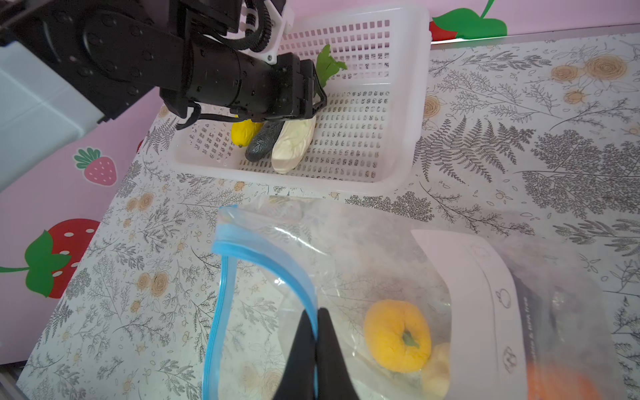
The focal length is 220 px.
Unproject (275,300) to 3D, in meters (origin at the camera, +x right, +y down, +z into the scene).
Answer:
(-0.058, 0.141, 0.319)

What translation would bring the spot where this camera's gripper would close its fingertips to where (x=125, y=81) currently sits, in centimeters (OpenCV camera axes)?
(-12.8, -12.2, 5.7)

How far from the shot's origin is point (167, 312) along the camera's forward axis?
0.366m

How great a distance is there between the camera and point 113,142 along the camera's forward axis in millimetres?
560

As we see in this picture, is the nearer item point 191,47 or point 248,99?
point 191,47

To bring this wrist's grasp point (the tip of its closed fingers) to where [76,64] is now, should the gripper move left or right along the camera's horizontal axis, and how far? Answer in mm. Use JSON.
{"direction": "left", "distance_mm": 141}

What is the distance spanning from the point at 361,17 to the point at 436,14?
0.153 meters

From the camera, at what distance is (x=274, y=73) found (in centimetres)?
26.9

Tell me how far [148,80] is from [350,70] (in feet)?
1.026

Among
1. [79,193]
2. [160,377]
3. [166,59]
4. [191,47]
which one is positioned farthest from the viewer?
[79,193]

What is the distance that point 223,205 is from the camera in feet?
1.347

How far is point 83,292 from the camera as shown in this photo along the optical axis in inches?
17.35

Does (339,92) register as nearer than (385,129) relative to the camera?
No

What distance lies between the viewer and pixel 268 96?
0.265 metres

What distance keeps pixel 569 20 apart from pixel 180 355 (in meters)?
0.745

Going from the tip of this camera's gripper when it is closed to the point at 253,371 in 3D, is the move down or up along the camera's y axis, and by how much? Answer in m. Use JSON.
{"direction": "down", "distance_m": 0.167}

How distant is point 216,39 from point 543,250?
1.299 feet

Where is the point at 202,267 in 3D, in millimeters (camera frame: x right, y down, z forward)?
(-192, 114, 377)

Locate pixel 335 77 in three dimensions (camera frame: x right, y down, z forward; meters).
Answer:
(0.033, -0.195, 0.398)

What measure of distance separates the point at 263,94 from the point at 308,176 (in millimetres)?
147

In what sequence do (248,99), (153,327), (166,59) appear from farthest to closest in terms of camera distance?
(153,327)
(248,99)
(166,59)

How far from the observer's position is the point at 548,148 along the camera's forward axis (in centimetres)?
28.0

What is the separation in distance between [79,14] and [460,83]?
42.7 centimetres

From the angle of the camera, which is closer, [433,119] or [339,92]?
[433,119]

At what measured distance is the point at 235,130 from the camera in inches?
15.84

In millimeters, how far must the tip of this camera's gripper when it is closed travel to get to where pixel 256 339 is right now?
265

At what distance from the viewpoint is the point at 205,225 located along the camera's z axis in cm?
40.6
